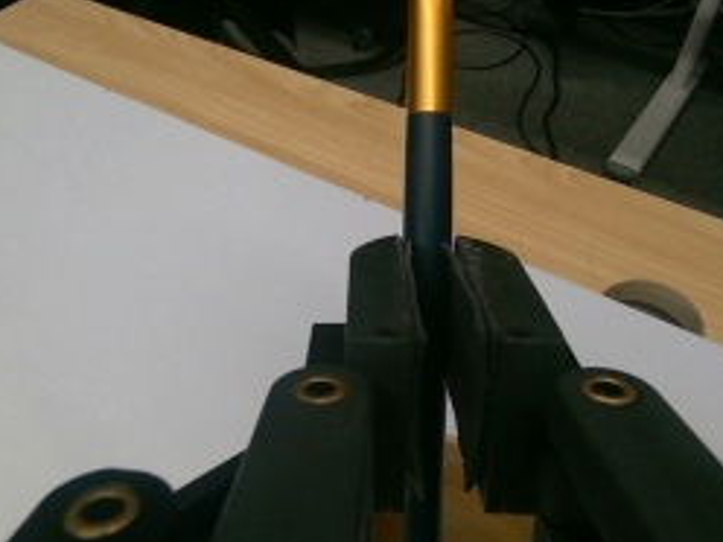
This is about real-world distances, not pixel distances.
The spot at pixel (677,30) is how far from the spot at pixel (511,129)?
Approx. 0.668 m.
camera to the pen at (430,150) distance pls
Approx. 0.089 m.
Where along the depth axis is the spot at pixel (604,403), counting from the camera?
Approx. 0.064 m.
In this image, is the spot at pixel (660,316) over 0.15 m away from the camera?
Yes.
